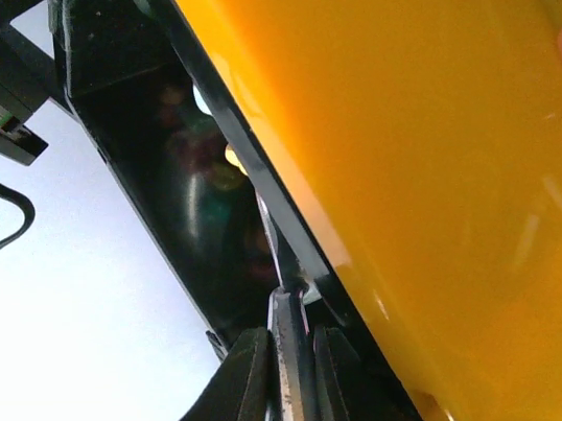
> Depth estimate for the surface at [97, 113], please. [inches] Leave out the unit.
7.3
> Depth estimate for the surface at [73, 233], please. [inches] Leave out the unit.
19.2
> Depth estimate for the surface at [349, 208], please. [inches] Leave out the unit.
2.5
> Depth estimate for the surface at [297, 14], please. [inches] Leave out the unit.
2.4
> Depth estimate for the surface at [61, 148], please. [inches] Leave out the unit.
18.2
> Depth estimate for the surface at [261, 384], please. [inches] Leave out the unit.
2.8
